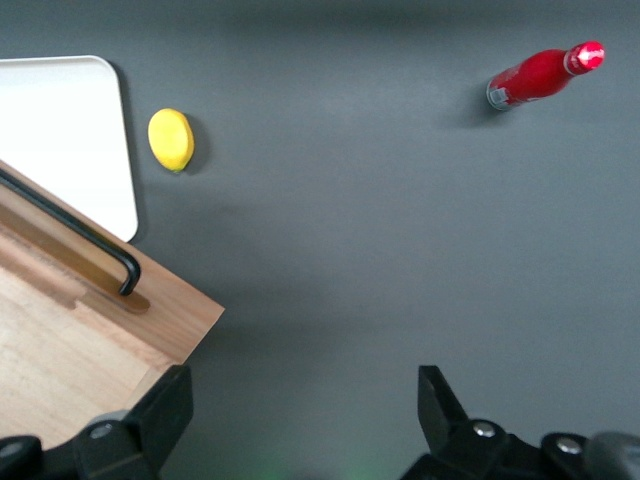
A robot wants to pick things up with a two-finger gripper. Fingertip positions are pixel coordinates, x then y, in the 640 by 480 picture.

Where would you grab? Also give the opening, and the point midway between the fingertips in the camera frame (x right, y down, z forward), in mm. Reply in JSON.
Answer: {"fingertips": [[177, 172], [178, 108]], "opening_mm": 90, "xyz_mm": [-212, -143, 554]}

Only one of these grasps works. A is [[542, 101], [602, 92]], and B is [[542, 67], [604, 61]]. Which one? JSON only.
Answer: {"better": "B", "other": "misses"}

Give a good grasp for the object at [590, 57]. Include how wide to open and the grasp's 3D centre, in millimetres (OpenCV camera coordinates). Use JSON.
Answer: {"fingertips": [[562, 99], [570, 24]], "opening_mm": 74, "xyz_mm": [256, -189, 404]}

